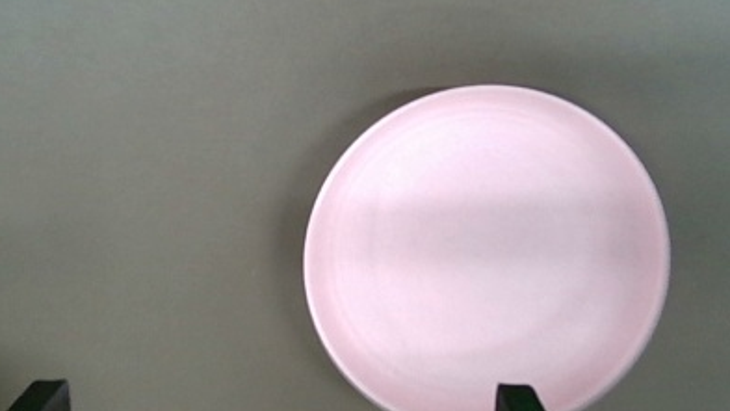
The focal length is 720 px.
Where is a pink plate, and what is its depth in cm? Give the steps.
Location: (489, 235)
Opposite edges: (305, 260), (667, 260)
Size in pixels = 667 − 305 = 362 px
True size ≈ 20.4 cm
Distance from the camera = focal length × true size / size in pixels = 720 × 20.4 / 362 = 40.6 cm
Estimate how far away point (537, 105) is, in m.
0.396
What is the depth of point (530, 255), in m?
0.423
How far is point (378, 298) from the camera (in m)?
0.423
